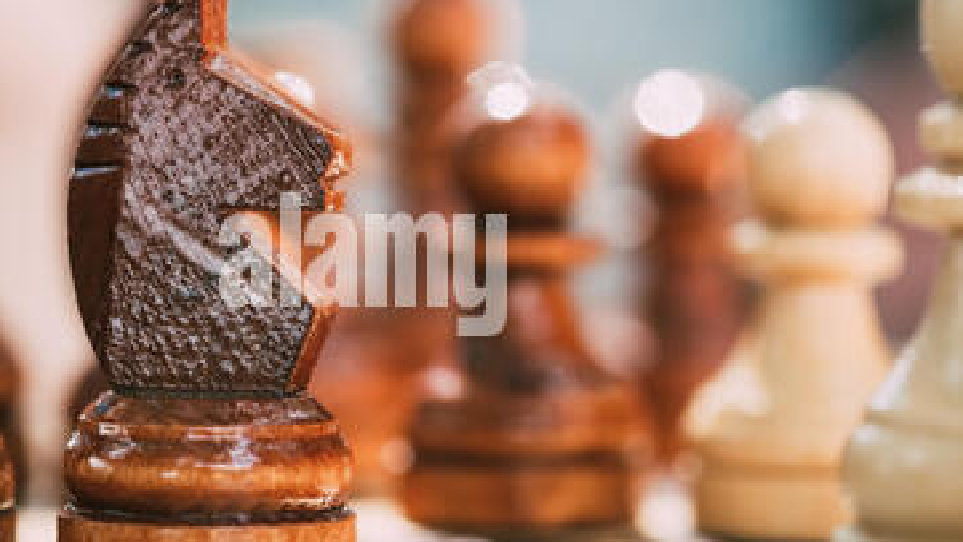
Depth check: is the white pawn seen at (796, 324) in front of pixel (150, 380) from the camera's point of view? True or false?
false
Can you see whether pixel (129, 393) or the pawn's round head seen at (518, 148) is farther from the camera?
pawn's round head seen at (518, 148)
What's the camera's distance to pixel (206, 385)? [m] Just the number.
0.254
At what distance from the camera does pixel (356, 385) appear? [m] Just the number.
0.356
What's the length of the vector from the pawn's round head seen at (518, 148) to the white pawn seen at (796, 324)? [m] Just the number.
0.033
